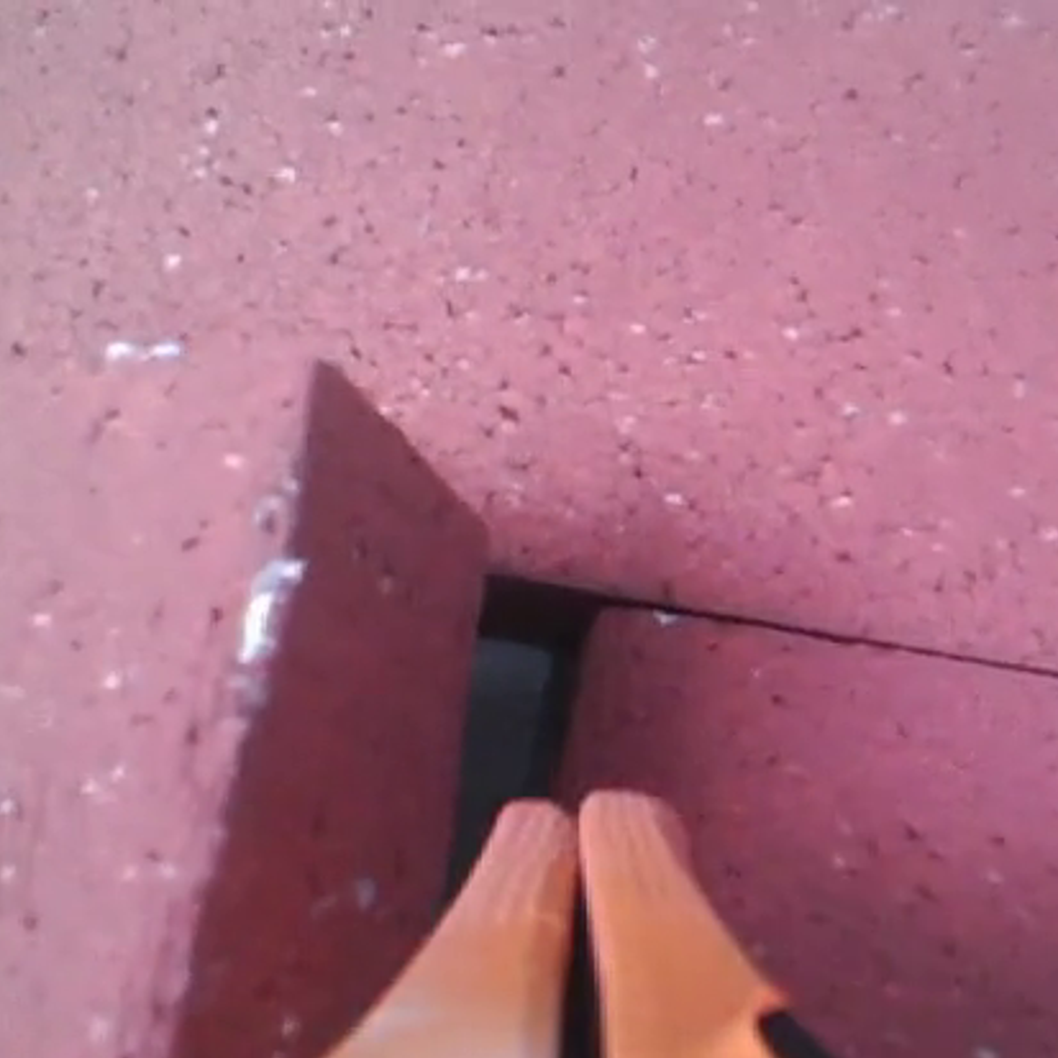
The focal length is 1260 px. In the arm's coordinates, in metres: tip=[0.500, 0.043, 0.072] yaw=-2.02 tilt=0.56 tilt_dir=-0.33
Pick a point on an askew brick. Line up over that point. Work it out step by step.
Askew brick: at (108, 854)
Spot straight below the gripper: (606, 869)
Error right in the picture ≈ -0.038 m
Error up in the picture ≈ 0.004 m
Picture right, in the arm's axes = (cos(yaw), sin(yaw)) = (cos(-2.02), sin(-2.02)) = (-0.434, -0.901)
Picture up, in the arm's axes = (-sin(yaw), cos(yaw)) = (0.901, -0.434)
Move = error right × picture right + error up × picture up = -0.038 × (-0.434, -0.901) + 0.004 × (0.901, -0.434) = (0.020, 0.033) m
Goal = tip + move = (0.500, 0.043) + (0.020, 0.033) = (0.520, 0.076) m
Distance to move = √(0.020² + 0.033²) = 0.039 m
Lined up already (within 0.02 m)? 0.039 ≥ 0.02, so no
